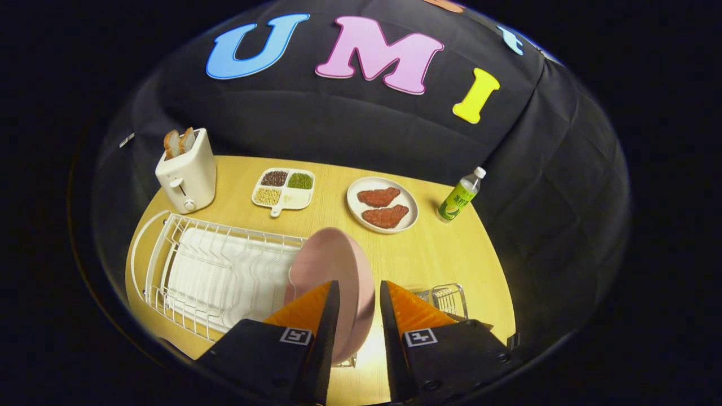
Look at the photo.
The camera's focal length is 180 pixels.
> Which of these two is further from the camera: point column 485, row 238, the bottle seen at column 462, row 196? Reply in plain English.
Between point column 485, row 238 and the bottle seen at column 462, row 196, the object deeper in the scene is point column 485, row 238.
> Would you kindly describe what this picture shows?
A gripper with orange-and-black fingers is at a pink plate beside a white dish rack, on a wooden table that also holds a toaster, a divided dish, a plate of meat-like pieces and a green bottle, with colorful letters on a black backdrop.
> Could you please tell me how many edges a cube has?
A cube has 12 edges.
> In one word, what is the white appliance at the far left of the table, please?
Toaster
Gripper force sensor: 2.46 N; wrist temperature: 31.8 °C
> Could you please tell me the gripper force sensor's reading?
2.46 N
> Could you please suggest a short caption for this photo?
Robot gripper handling a pink plate
